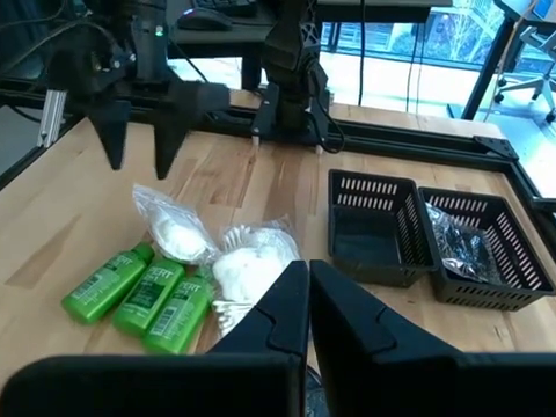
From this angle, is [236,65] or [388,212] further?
[236,65]

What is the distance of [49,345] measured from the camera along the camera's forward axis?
337 mm

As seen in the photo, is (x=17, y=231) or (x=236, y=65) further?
(x=236, y=65)

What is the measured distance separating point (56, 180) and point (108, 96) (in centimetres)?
21.6

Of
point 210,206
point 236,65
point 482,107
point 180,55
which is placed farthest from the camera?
point 482,107

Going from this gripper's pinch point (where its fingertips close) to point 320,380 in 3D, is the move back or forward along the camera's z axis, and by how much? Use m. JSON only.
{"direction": "forward", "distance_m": 0.213}

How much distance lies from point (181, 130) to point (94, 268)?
182 mm

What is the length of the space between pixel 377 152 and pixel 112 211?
0.417m

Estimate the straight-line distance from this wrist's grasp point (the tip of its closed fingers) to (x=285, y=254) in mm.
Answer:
301

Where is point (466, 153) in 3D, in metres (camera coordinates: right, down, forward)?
(0.317, -0.093, 0.630)

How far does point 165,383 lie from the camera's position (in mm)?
35

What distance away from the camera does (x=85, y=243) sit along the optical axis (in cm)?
43.2

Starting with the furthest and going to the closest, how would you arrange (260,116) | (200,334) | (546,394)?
1. (260,116)
2. (200,334)
3. (546,394)

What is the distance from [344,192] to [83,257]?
1.071ft

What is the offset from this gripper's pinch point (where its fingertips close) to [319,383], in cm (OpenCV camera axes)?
(2.4, 13.1, 21.0)

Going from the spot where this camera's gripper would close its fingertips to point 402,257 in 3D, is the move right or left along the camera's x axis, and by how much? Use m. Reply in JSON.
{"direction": "right", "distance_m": 0.139}

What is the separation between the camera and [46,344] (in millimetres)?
338

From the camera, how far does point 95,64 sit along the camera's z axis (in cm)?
28.3

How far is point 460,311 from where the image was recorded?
40.2cm

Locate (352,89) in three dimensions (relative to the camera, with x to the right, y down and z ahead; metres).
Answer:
(0.574, -0.912, 2.886)

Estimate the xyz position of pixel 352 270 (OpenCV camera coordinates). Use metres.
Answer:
(0.081, 0.067, 0.407)

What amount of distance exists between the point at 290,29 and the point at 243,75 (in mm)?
424

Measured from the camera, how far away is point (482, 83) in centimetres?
236.9

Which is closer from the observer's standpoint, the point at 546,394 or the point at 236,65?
the point at 546,394

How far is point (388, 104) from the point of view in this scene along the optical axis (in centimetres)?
276.3

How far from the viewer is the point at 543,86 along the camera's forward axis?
3.021 meters

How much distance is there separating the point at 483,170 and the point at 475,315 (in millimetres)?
310
